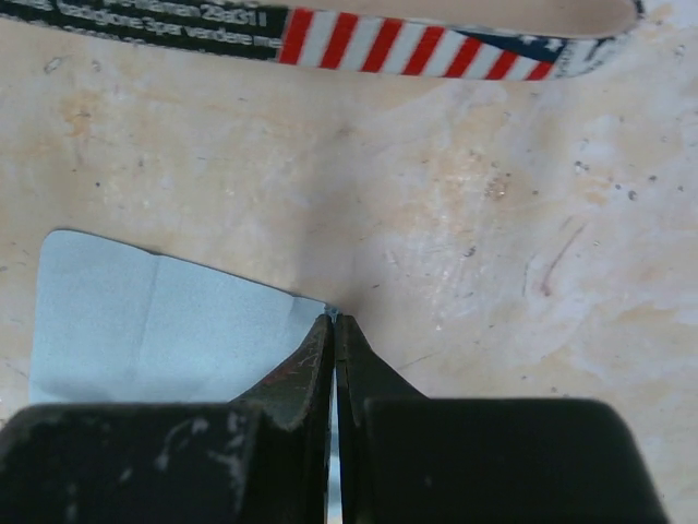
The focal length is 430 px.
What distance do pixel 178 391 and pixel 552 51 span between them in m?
0.157

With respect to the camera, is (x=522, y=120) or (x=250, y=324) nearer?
(x=522, y=120)

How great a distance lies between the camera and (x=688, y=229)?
141 mm

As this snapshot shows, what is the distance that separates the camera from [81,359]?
157 mm

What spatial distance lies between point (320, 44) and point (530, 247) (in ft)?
0.321

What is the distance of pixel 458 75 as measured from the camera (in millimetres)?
84

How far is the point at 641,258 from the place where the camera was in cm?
14.4

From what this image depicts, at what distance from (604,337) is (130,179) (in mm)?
172

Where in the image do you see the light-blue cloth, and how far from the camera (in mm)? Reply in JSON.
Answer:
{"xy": [153, 317], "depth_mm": 152}

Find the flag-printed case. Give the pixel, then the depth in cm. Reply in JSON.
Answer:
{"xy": [436, 49], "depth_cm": 8.0}

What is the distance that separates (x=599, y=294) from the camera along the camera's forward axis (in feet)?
0.484

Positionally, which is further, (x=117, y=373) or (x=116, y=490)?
(x=117, y=373)

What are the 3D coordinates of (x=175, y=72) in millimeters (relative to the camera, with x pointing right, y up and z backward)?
(-53, 58, -128)

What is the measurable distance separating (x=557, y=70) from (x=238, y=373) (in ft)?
0.446

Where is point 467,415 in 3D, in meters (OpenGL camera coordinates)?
(0.009, -0.012, -0.034)

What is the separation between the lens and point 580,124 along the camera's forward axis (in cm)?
13.2

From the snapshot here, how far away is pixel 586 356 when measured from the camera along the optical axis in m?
0.154

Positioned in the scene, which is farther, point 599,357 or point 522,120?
point 599,357

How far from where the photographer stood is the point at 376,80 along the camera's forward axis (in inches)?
5.06
